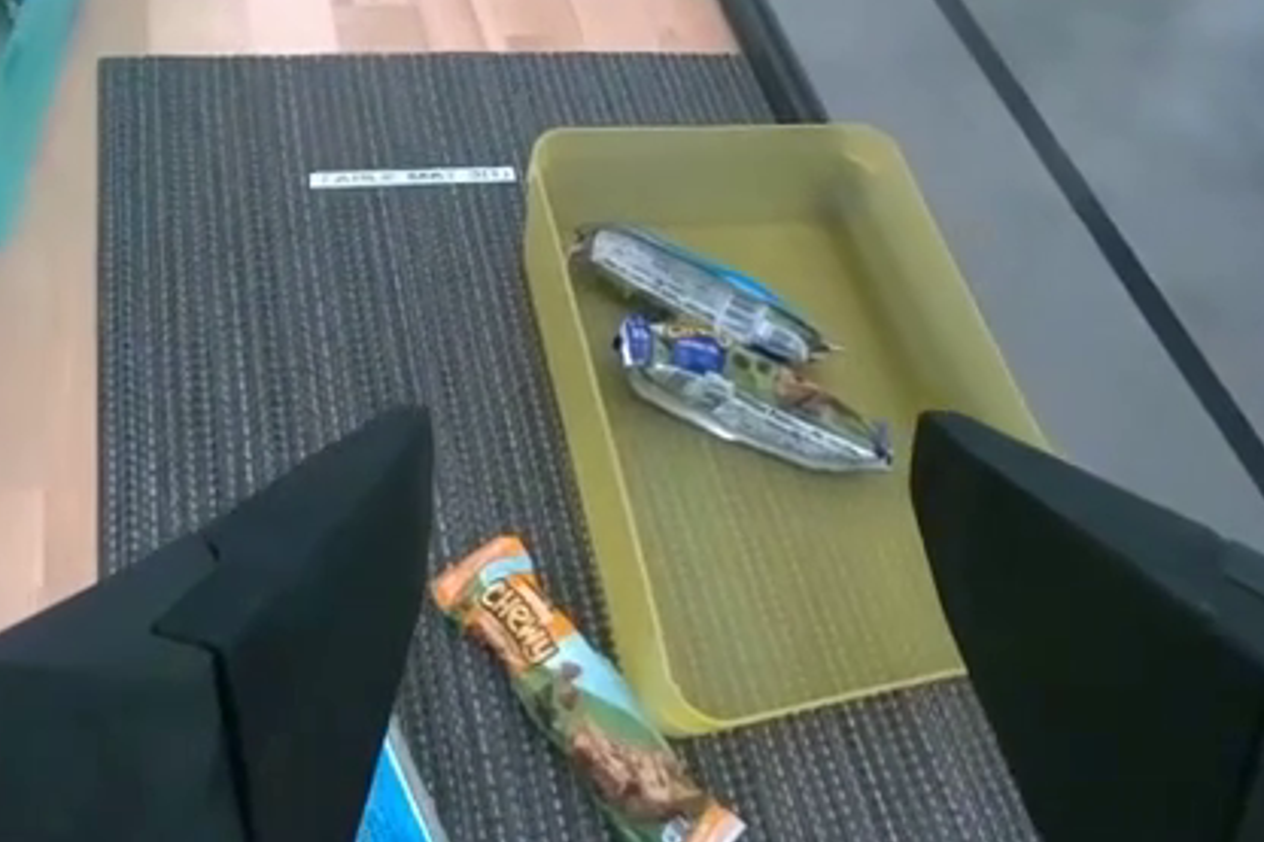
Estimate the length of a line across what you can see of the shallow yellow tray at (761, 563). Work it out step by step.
Real size ≈ 25.4 cm
Edge pixels: (728, 129), (865, 690)
Apparent size = sqrt((865 - 728)^2 + (690 - 129)^2) = 577 px
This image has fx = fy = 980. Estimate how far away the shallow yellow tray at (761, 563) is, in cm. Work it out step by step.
Distance = focal length * real size / apparent size = 980 * 25.4 / 577 = 43.1 cm
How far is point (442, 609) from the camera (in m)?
0.374
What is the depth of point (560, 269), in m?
0.405
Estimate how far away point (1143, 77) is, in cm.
220.4
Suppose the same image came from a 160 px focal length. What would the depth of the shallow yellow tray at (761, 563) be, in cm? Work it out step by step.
Distance = focal length * real size / apparent size = 160 * 25.4 / 577 = 7.0 cm
